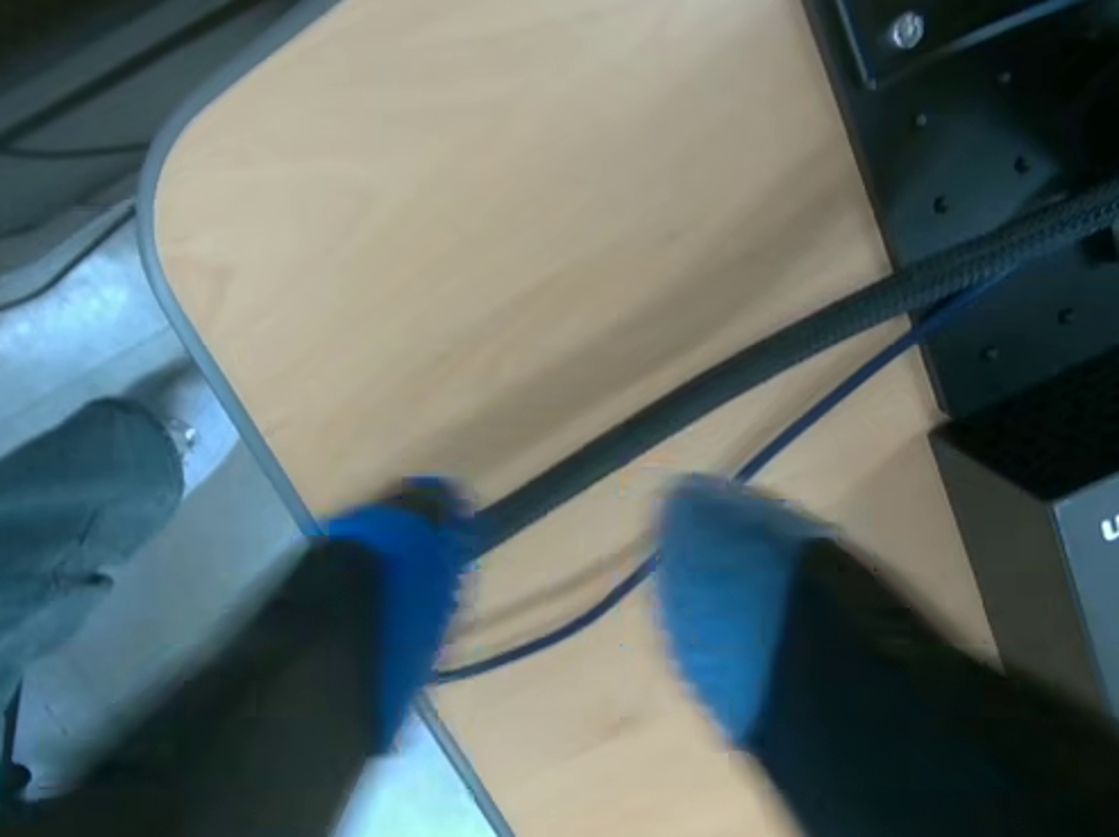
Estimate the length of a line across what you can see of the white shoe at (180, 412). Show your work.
Actual size ≈ 12.9 cm
Edge pixels: (157, 373), (214, 469)
Size in the image = √((214 - 157)² + (469 - 373)²) = 112 px
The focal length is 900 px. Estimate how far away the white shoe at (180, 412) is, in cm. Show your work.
Distance from the camera = focal length · actual size / size in the image = 900 · 12.9 / 112 = 103.7 cm
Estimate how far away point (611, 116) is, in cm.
30.4
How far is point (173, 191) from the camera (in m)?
0.31
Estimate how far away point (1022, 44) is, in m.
0.29
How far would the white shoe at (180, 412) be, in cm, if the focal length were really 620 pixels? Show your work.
Distance from the camera = focal length · actual size / size in the image = 620 · 12.9 / 112 = 71.4 cm
